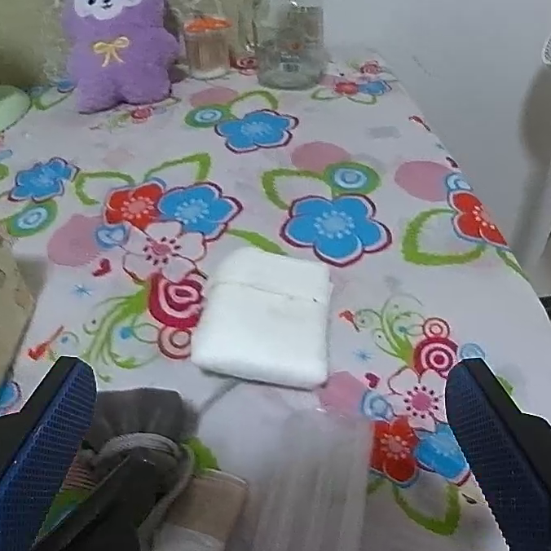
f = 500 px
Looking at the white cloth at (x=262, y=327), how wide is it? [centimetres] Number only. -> 6.9
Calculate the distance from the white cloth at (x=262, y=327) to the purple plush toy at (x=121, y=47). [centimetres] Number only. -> 42.2
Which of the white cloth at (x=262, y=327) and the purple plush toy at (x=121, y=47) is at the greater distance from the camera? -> purple plush toy
